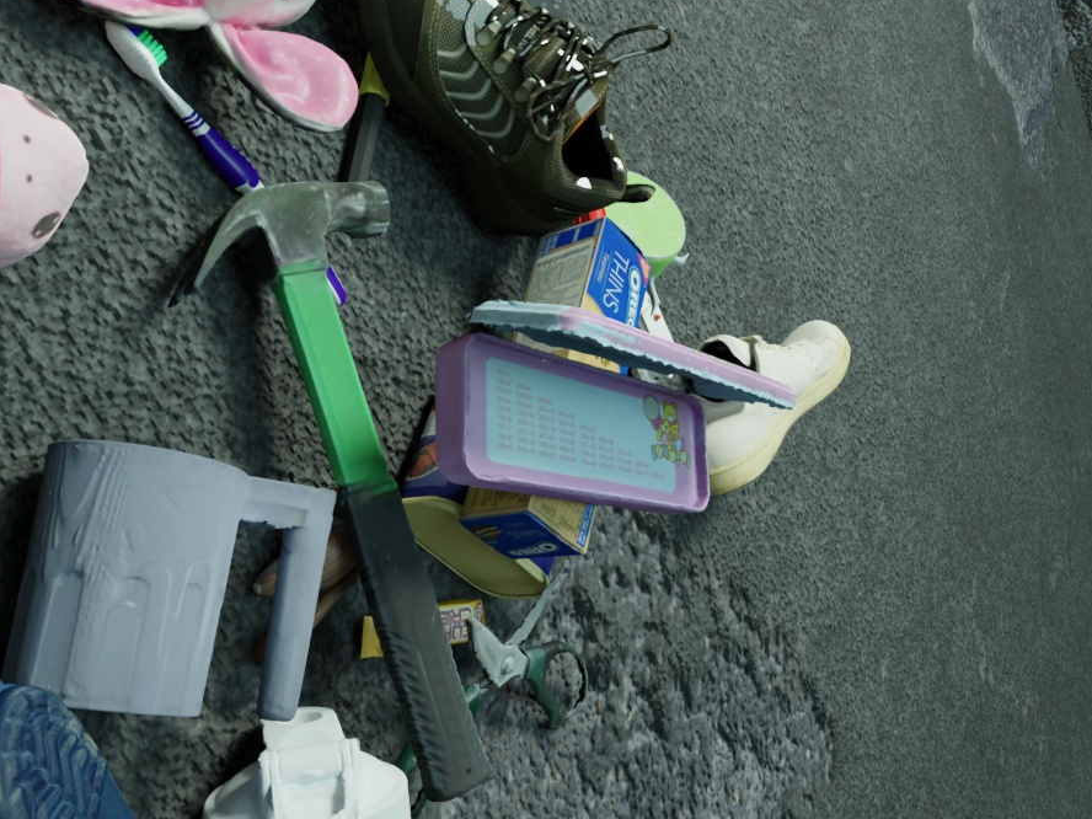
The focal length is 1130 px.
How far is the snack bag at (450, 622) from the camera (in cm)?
65.5
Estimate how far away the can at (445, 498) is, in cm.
68.6
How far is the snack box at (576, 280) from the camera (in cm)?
66.5
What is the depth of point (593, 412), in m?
0.54
